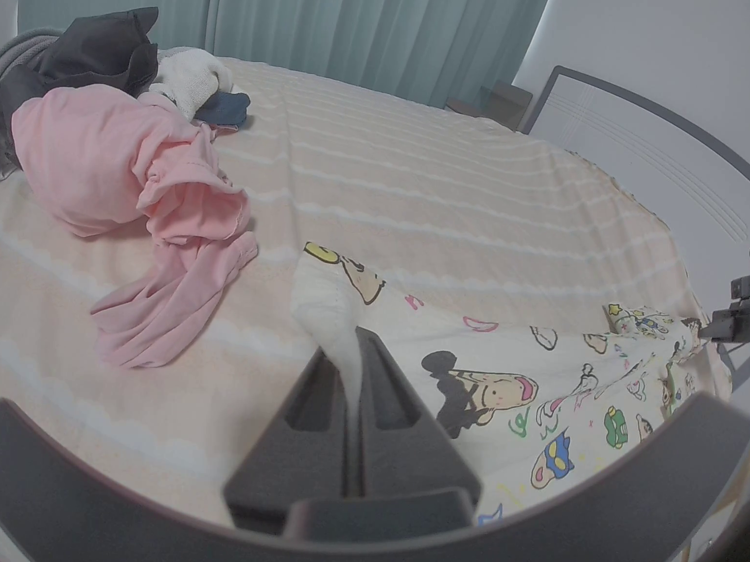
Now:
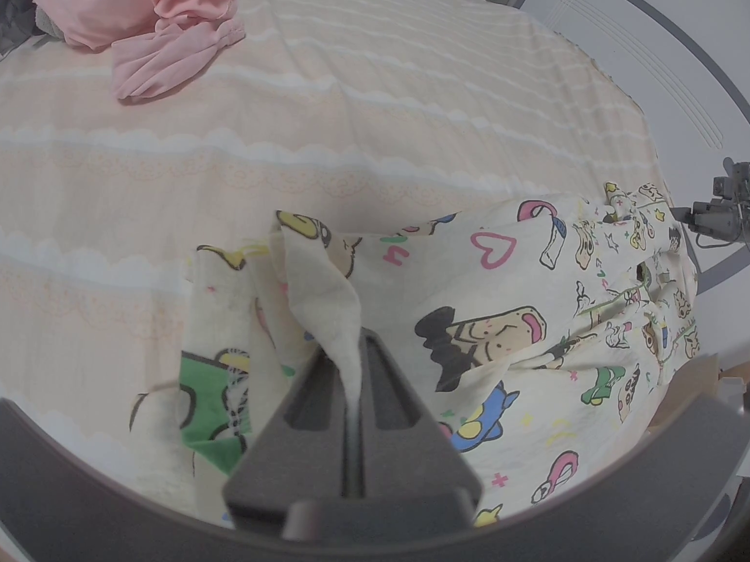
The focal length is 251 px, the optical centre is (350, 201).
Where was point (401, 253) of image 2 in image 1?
moved
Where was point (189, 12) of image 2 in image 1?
[189, 236]
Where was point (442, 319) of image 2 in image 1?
moved
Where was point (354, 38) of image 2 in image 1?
[385, 245]
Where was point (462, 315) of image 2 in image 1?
moved
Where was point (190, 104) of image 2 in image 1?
[191, 394]
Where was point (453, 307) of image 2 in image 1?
moved
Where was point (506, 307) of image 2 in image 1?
moved
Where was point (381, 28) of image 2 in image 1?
[412, 214]
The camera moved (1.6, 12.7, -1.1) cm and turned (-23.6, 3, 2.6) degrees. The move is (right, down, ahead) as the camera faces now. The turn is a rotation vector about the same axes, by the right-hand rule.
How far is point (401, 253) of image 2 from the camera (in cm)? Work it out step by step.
In image 1: it moved, so can't triangulate
Depth: about 10.5 cm
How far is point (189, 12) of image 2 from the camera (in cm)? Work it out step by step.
In image 1: (189, 236)
Lens distortion: too large to triangulate
Depth: about 16.0 cm
